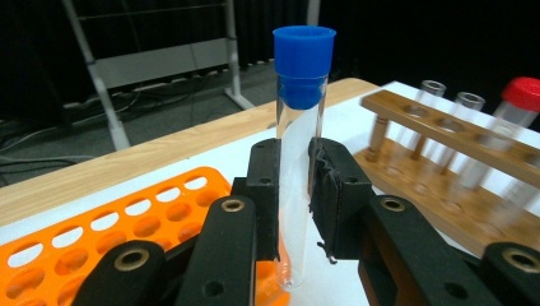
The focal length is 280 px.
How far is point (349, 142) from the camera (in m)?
0.352
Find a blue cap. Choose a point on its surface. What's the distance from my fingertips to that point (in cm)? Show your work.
Where the fingertips would meet: at (295, 169), depth ≈ 11.2 cm
Blue cap: at (302, 41), depth ≈ 5.9 cm
Forward = object depth − fingertip depth = 5.9 − 11.2 = -5.3 cm
Right of the fingertips ≈ -0.4 cm
Down from the fingertips ≈ -3.1 cm
Straight-line distance = √(forward² + right² + down²) = √((-5.3)² + (-0.4)² + (-3.1)²) = 6.2 cm
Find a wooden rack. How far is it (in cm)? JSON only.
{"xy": [465, 213], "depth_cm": 23.6}
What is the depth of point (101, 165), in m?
0.347
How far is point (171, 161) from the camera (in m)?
0.353
